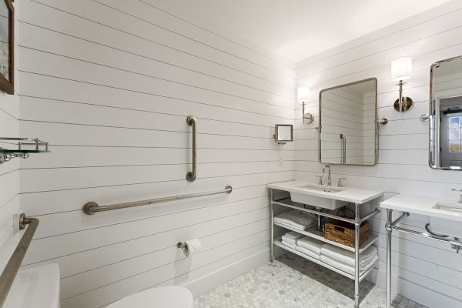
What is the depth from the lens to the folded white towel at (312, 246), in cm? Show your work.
Edge pixels: (297, 240), (321, 250)
Actual size across the view ≈ 24.7 cm
Apparent size = √((321 - 297)² + (250 - 240)²) = 26 px
Focal length ≈ 220 px
Depth = focal length · actual size / apparent size = 220 · 24.7 / 26 = 209.0 cm
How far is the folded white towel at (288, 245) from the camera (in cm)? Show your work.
Edge pixels: (281, 242), (296, 247)
Actual size across the view ≈ 16.1 cm
Apparent size = √((296 - 281)² + (247 - 242)²) = 16 px
Depth = focal length · actual size / apparent size = 220 · 16.1 / 16 = 221.4 cm
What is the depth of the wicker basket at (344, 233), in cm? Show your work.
Edge pixels: (323, 232), (370, 234)
Actual size across the view ≈ 40.8 cm
Apparent size = √((370 - 323)² + (234 - 232)²) = 47 px
Depth = focal length · actual size / apparent size = 220 · 40.8 / 47 = 191.0 cm
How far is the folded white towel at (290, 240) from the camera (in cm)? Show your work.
Edge pixels: (281, 236), (296, 242)
Actual size across the view ≈ 15.9 cm
Apparent size = √((296 - 281)² + (242 - 236)²) = 16 px
Depth = focal length · actual size / apparent size = 220 · 15.9 / 16 = 218.6 cm
